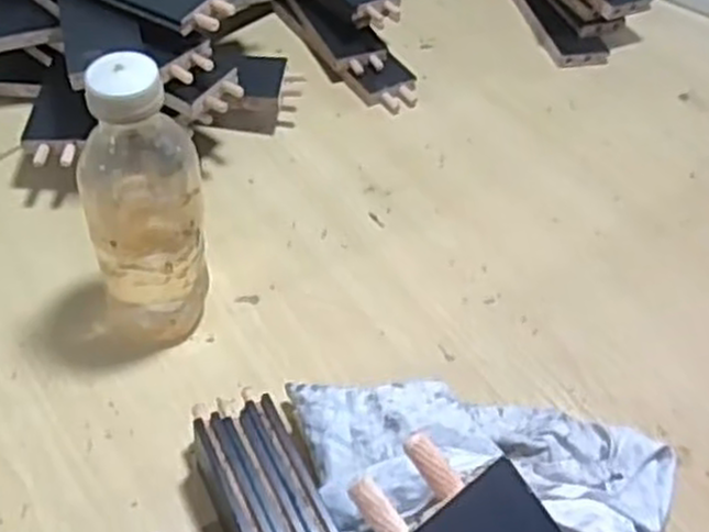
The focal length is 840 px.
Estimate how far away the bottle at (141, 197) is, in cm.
51.9
